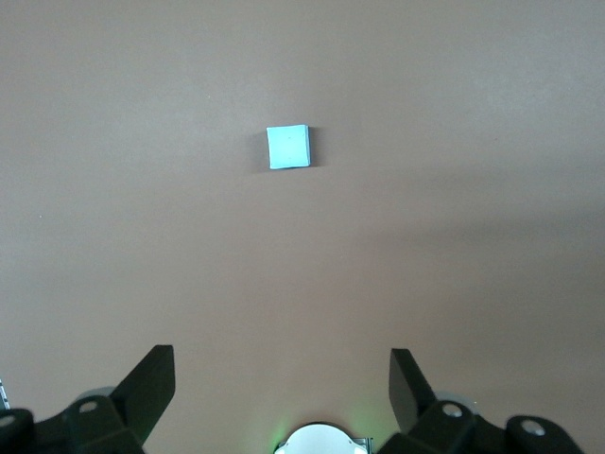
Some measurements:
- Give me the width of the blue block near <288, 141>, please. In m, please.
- Measured across, the blue block near <288, 141> comes to 0.060 metres.
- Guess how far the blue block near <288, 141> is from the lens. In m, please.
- Along the camera's viewing axis, the blue block near <288, 141> is 0.547 metres out.
